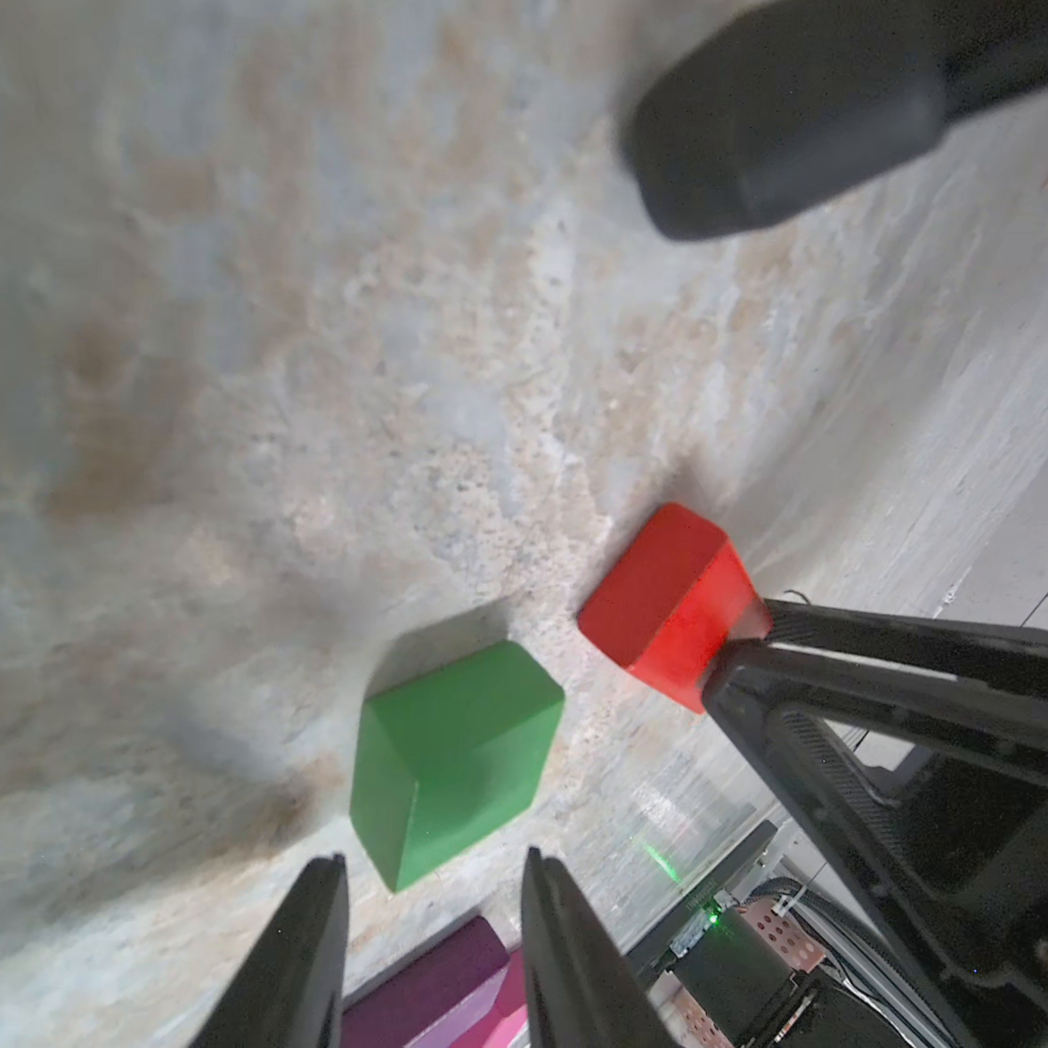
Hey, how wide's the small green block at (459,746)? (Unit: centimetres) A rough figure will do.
4 centimetres
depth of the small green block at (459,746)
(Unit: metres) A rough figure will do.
0.09 metres
